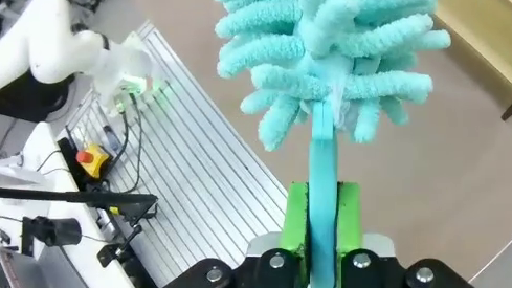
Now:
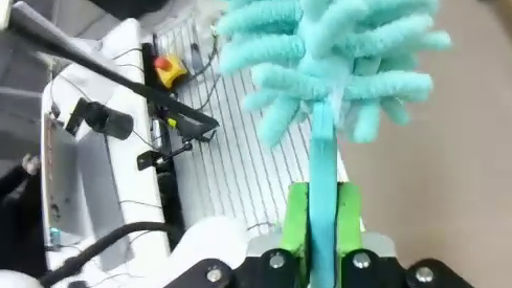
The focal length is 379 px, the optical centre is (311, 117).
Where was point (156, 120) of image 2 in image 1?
[100, 209]
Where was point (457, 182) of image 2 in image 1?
[399, 169]
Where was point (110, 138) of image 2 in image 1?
[66, 247]
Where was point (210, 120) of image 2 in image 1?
[148, 197]
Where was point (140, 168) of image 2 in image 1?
[104, 264]
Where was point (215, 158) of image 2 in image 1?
[167, 229]
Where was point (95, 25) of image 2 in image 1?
[10, 136]
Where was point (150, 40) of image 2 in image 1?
[65, 134]
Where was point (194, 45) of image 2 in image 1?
[106, 127]
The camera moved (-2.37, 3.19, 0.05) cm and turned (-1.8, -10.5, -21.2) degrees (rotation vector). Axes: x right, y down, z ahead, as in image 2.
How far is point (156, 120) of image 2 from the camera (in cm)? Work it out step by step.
Same point in image 1: (100, 209)
Lens distortion: too large to triangulate
Depth by eye: about 106.3 cm
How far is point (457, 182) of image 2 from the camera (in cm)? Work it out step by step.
Same point in image 1: (399, 169)
Lens distortion: too large to triangulate
Depth by eye: about 64.9 cm
